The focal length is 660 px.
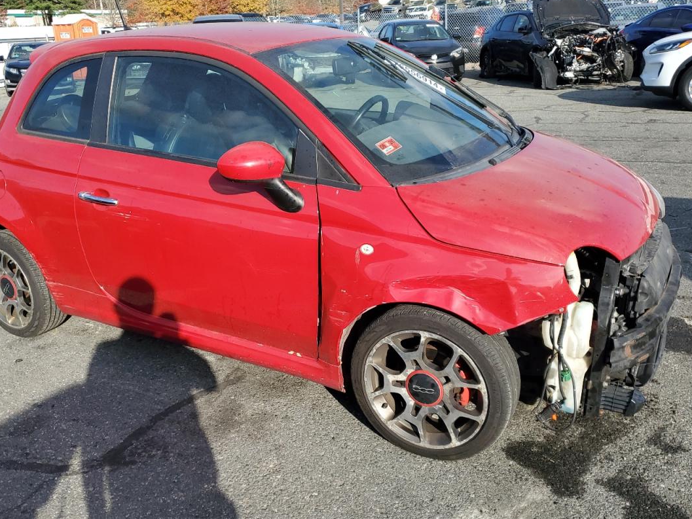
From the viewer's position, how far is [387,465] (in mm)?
2900

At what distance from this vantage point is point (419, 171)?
2899mm

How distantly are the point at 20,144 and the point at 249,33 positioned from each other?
1.47 meters

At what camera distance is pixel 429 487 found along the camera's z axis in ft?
9.04

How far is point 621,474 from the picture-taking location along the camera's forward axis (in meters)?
2.78

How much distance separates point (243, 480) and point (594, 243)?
5.76 feet

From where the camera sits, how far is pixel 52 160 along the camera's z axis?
3504 mm

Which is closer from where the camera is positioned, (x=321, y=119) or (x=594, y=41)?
(x=321, y=119)

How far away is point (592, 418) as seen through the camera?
299 centimetres

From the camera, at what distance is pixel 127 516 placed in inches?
104

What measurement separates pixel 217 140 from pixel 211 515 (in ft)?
5.44

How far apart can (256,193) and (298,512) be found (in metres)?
1.36

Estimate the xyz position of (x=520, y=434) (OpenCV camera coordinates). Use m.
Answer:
(0.80, 0.80, 3.05)

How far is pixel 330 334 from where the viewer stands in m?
2.90

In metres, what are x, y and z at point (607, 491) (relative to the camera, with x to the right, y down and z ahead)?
(1.05, 0.94, 2.69)

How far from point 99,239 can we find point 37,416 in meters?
0.96

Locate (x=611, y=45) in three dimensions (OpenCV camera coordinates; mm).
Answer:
(5481, -4431, 13859)

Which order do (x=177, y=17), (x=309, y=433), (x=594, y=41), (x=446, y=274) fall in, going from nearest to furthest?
(x=446, y=274) < (x=309, y=433) < (x=594, y=41) < (x=177, y=17)

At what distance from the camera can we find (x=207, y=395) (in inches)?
136

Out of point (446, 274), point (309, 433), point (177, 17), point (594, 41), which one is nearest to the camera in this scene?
point (446, 274)

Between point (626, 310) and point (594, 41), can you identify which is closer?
point (626, 310)

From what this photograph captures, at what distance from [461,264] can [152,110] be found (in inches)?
68.8

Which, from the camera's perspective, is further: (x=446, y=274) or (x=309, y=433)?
(x=309, y=433)
